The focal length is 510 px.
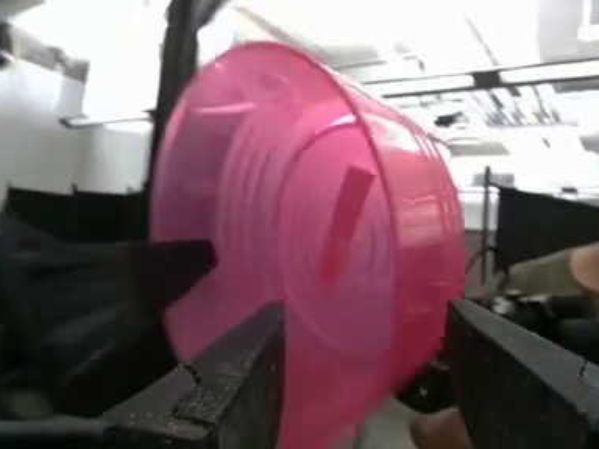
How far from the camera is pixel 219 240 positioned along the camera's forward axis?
0.686 feet

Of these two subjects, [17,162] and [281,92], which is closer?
[281,92]

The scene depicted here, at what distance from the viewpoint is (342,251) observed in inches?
7.28

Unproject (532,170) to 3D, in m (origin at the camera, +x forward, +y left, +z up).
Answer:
(3.973, -1.870, 0.432)

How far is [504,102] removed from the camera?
12.461ft

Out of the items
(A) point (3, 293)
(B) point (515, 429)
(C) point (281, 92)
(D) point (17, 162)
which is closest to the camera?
(B) point (515, 429)

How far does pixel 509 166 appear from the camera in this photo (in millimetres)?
4066

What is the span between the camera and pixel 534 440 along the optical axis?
0.069 meters

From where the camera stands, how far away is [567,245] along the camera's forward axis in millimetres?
1724

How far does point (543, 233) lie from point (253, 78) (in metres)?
1.744

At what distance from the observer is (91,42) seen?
11.591 feet

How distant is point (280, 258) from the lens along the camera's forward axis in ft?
0.659

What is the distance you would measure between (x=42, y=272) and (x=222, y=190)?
0.240 feet

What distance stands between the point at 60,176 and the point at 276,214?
376.5cm

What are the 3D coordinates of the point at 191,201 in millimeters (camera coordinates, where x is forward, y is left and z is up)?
(206, 44, 9)

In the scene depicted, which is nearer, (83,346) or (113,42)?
(83,346)

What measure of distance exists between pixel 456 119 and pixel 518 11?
4.900 ft

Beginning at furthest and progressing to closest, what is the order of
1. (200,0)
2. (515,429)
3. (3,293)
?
(200,0), (3,293), (515,429)

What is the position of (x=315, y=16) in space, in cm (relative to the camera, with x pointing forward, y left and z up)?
(300.1, -9.9, 122.9)

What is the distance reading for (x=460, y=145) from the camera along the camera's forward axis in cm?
426.9

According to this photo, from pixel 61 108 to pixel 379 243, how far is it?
386.3 centimetres

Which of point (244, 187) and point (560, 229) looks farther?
point (560, 229)

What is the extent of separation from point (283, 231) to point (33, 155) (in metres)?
3.767
